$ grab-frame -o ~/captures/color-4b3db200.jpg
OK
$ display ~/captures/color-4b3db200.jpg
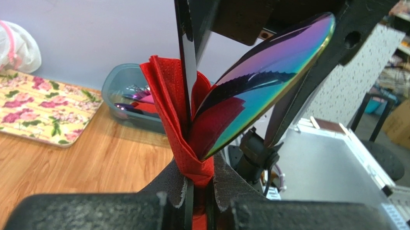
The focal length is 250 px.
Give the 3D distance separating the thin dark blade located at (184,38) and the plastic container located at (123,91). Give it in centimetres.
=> 68.9
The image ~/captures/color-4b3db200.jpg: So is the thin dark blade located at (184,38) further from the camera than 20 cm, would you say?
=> no
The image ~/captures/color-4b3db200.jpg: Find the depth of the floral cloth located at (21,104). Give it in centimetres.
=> 60.0
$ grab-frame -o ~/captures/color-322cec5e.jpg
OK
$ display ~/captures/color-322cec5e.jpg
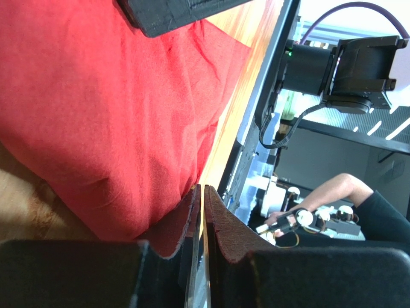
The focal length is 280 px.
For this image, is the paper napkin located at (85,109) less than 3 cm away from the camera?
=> no
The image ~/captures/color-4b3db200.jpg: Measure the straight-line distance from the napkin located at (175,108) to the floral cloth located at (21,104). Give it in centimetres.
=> 66.8
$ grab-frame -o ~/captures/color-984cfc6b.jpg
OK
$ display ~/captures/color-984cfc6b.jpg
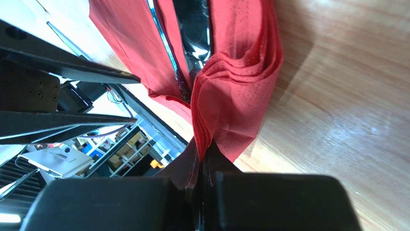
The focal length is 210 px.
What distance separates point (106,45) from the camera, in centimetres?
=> 26.5
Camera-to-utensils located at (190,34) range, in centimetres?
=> 9.3
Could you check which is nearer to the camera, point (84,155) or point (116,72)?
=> point (116,72)
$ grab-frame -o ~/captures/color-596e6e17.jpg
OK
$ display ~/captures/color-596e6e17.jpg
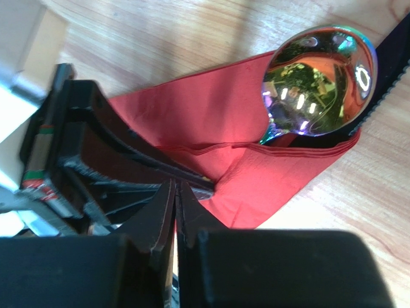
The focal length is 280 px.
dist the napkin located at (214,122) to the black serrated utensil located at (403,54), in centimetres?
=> 9.9
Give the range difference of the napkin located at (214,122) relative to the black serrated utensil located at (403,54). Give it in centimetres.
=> 7.0
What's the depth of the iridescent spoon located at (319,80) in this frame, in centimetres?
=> 12.1
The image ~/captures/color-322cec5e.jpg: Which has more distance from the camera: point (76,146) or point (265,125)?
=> point (265,125)
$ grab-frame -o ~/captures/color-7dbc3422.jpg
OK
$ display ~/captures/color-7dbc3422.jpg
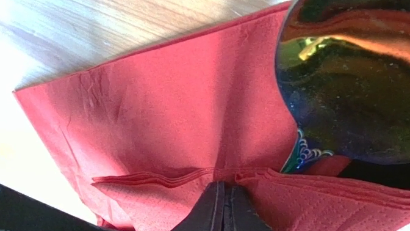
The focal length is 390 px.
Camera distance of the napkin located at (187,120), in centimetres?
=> 13.7
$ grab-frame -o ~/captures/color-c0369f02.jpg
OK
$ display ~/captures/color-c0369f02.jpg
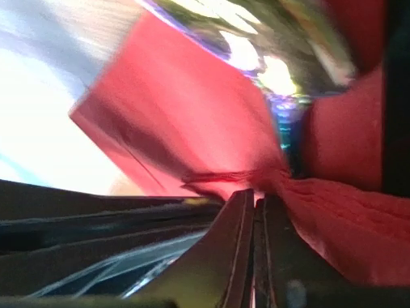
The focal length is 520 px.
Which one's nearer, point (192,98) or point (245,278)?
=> point (245,278)
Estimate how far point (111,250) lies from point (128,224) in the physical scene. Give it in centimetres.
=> 1.0
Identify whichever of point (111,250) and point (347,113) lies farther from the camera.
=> point (111,250)
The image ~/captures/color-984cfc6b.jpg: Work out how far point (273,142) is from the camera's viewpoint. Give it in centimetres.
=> 12.2
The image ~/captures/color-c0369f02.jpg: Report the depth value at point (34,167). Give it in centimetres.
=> 54.4
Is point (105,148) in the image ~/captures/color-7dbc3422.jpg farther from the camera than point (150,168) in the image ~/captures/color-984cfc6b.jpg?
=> no
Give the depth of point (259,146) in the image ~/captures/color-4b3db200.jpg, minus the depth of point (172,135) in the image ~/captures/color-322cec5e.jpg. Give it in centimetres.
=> 43.9
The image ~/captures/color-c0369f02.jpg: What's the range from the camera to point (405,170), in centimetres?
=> 9.4
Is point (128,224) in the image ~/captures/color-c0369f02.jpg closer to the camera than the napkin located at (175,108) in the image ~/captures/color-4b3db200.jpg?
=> no
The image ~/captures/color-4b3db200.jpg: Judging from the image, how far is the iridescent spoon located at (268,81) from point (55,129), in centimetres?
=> 61.3
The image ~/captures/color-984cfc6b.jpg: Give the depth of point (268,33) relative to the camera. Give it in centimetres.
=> 6.4
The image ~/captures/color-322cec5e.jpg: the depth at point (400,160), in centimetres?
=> 330.0
